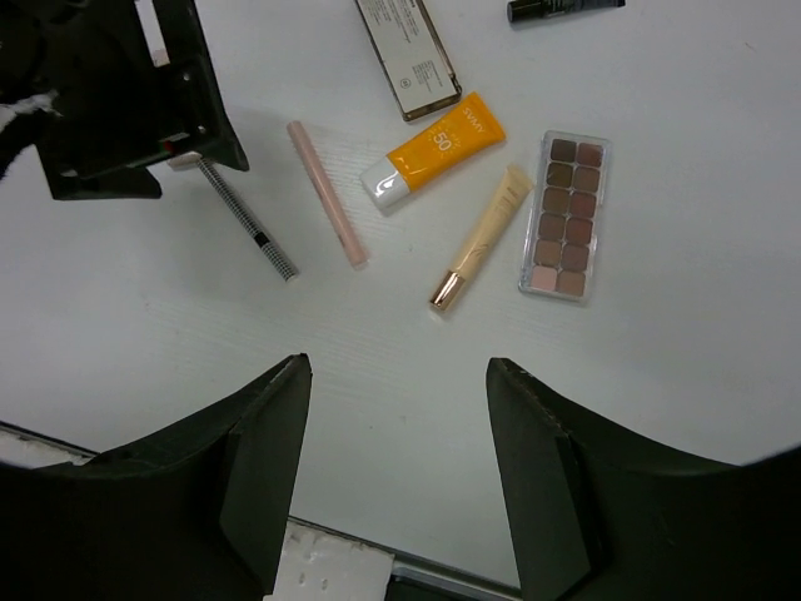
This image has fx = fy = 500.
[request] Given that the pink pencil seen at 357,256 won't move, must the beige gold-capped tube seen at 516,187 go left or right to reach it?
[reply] left
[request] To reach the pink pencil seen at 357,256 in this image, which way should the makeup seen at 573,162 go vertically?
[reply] down
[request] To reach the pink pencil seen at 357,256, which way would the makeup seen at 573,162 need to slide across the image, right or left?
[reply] left
